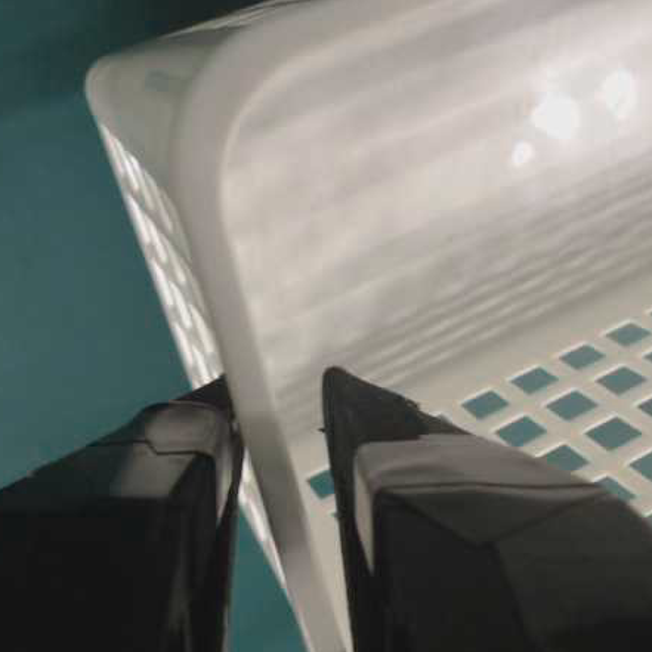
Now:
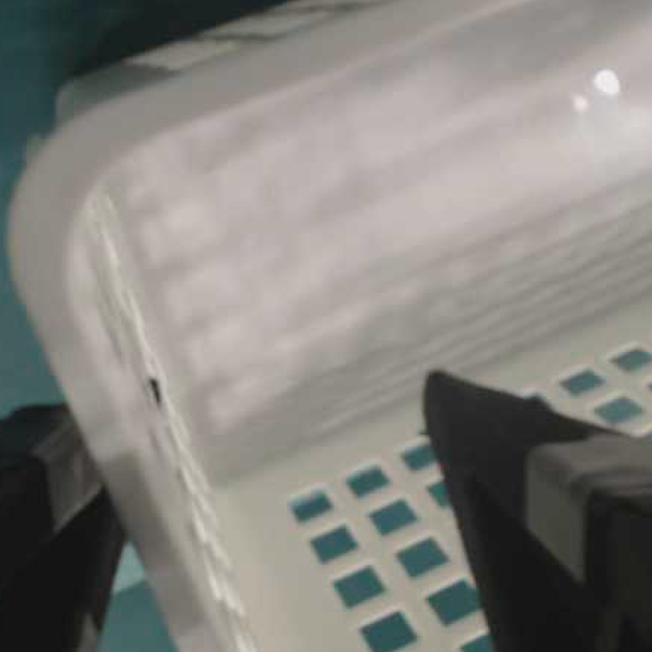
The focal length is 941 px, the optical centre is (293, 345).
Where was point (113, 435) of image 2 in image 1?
moved
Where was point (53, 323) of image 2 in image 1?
moved
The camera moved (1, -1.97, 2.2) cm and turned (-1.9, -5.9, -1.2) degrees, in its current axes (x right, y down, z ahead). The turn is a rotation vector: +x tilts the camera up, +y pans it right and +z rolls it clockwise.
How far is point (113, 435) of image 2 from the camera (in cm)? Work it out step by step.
Same point in image 1: it moved, so can't triangulate
Depth ≈ 10.1 cm
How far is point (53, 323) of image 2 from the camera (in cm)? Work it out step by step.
Same point in image 1: it moved, so can't triangulate
Depth ≈ 8.5 cm
